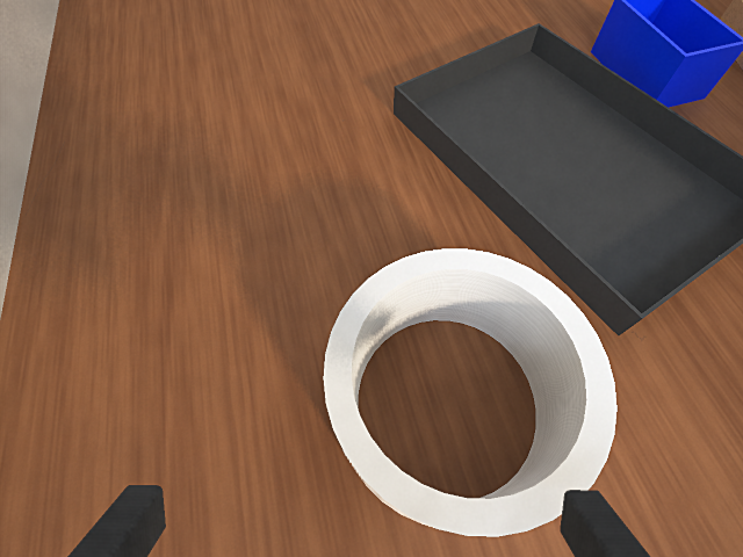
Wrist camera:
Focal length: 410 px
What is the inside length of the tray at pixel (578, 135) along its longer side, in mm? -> Approx. 181 mm
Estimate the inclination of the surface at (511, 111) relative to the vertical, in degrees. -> Approx. 90 deg
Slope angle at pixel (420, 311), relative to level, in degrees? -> Approx. 90 deg
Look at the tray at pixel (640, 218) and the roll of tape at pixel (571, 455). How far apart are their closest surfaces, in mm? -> Approx. 38 mm
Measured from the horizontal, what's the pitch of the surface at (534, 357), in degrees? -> Approx. 90 deg
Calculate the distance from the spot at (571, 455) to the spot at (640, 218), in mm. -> Approx. 156 mm
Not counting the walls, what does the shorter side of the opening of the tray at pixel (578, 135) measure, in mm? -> Approx. 116 mm
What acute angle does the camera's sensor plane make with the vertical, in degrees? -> Approx. 61 deg
